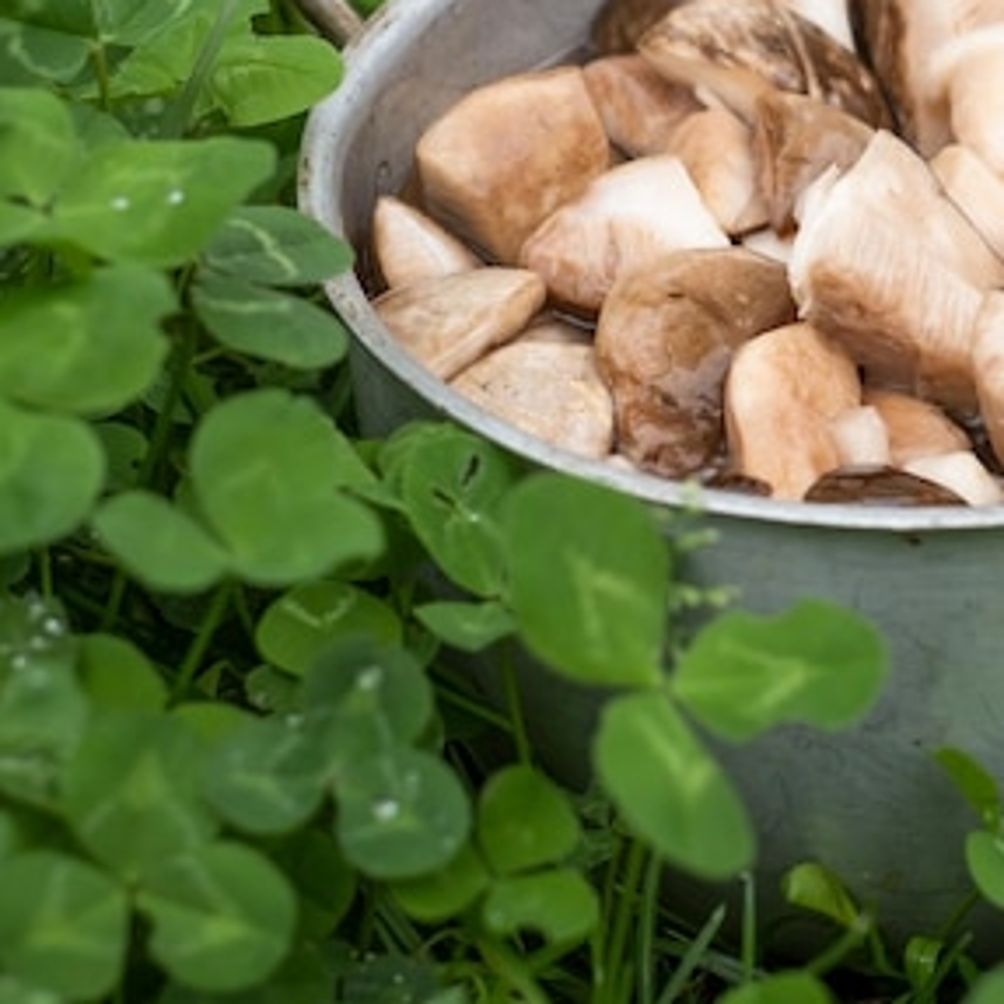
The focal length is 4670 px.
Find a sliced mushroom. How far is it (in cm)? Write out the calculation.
Location: (893, 271)
Endpoints: (855, 162), (949, 407)
Size in the image = sqrt((949 - 855)**2 + (407 - 162)**2) = 262 px
Actual size ~ 4.9 cm
Distance from the camera = focal length * actual size / size in the image = 4670 * 4.9 / 262 = 87.3 cm
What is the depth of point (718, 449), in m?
0.87
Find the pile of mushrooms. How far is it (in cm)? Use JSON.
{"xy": [956, 211], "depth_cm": 89.9}
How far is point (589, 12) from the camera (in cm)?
98.1
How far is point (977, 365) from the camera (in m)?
0.85
